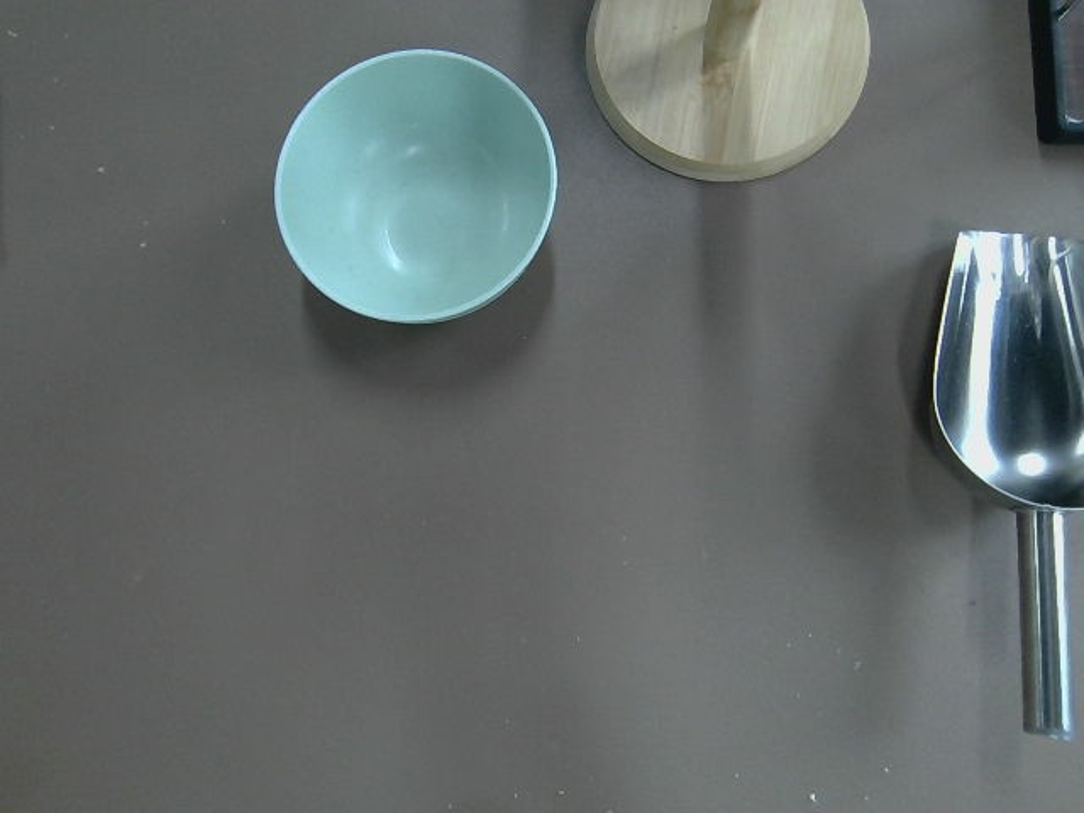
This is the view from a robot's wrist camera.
Prompt: Distance, the metal scoop @ x=1010, y=342 to the pale green bowl @ x=415, y=178 (centimetres)?
Response: 31 centimeters

Prompt: The pale green bowl — how wide is it in reality (centimetres)?
Response: 13 centimeters

Prompt: Give me the range from the camera to the metal scoop. In centimetres, please.
Response: 38 centimeters

